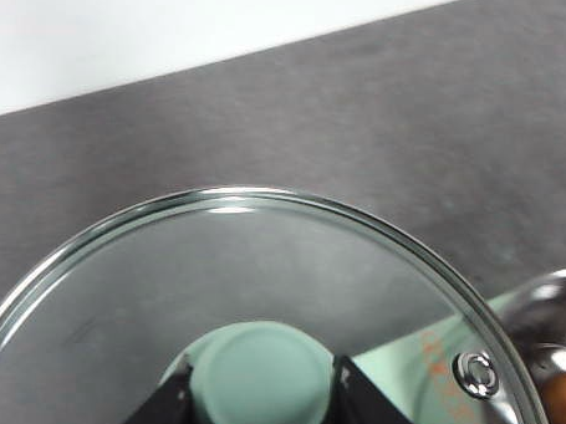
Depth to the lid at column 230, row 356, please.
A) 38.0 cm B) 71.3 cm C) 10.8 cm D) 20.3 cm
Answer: C
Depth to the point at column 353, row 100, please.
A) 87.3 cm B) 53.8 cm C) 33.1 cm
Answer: B
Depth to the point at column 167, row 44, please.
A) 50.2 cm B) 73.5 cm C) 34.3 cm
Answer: A
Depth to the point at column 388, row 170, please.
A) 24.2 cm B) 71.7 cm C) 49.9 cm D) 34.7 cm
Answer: C
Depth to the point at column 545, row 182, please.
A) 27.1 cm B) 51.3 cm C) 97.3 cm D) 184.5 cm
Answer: B
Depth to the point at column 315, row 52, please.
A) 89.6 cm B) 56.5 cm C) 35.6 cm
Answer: B
